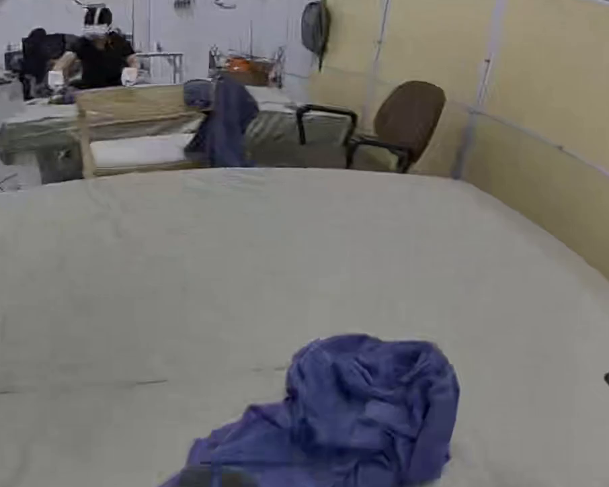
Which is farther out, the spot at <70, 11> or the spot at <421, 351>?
the spot at <70, 11>

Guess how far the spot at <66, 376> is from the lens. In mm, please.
368 mm

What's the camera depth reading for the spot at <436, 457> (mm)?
328 mm

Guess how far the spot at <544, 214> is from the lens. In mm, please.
1448 mm

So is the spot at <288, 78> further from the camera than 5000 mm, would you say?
no

